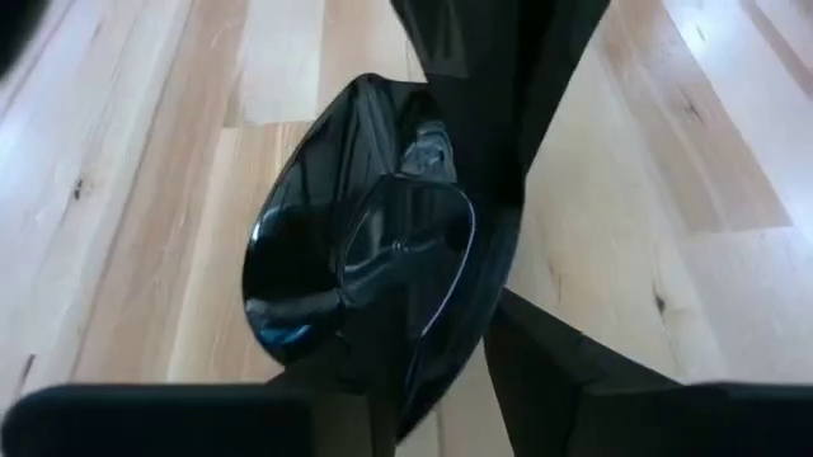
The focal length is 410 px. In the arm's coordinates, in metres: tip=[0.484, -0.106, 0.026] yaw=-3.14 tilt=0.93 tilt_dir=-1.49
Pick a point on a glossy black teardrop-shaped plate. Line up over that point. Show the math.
Glossy black teardrop-shaped plate: at (362, 254)
Where the gripper would land: (447, 304)
Offset right in the picture ≈ -0.020 m
Offset up in the picture ≈ 0.008 m
Picture right, in the arm's axes = (cos(yaw), sin(yaw)) = (cos(-3.14), sin(-3.14)) = (-1.000, -0.002)
Picture up, in the arm's axes = (-sin(yaw), cos(yaw)) = (0.002, -1.000)
Move = offset right × picture right + offset up × picture up = -0.020 × (-1.000, -0.002) + 0.008 × (0.002, -1.000) = (0.020, -0.008) m
New position = tip + move = (0.484, -0.106) + (0.020, -0.008) = (0.504, -0.114) m
Distance to move = √(0.020² + (-0.008)²) = 0.022 m
Lined up before the move (within 0.02 m)? 0.022 ≥ 0.02, so no
